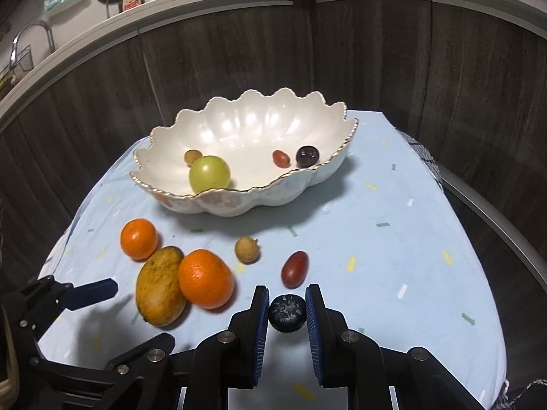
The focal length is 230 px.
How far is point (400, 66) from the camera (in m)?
0.325
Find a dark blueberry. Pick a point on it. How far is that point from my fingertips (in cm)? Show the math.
Where the fingertips would meet: pixel (288, 294), depth ≈ 12.9 cm
Dark blueberry: pixel (287, 309), depth ≈ 10.9 cm
Forward = object depth - fingertip depth = 10.9 - 12.9 = -2.0 cm
Right of the fingertips ≈ 0.0 cm
Down from the fingertips ≈ 0.2 cm
Total distance = sqrt(forward^2 + right^2 + down^2) = sqrt((-2.0)^2 + 0.0^2 + 0.2^2) = 2.0 cm
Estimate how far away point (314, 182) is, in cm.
22.1
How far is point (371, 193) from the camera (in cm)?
25.0
